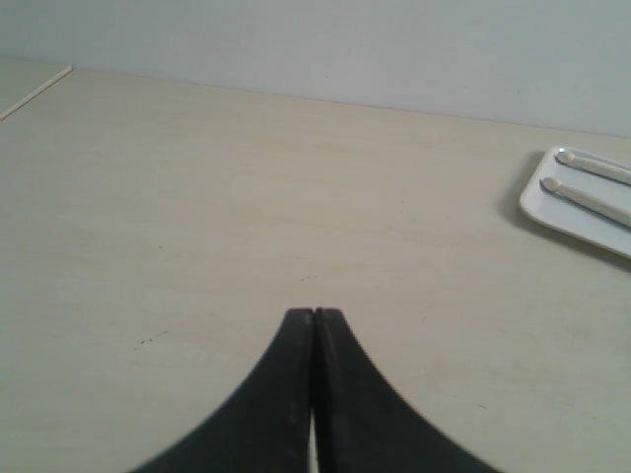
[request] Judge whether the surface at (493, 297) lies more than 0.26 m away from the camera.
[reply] Yes.
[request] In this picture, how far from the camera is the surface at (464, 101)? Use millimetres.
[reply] 660 mm.
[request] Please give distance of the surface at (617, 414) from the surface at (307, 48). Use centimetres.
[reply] 51.0 cm.
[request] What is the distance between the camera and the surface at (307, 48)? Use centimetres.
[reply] 63.1 cm.
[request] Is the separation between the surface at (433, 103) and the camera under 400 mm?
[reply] No.
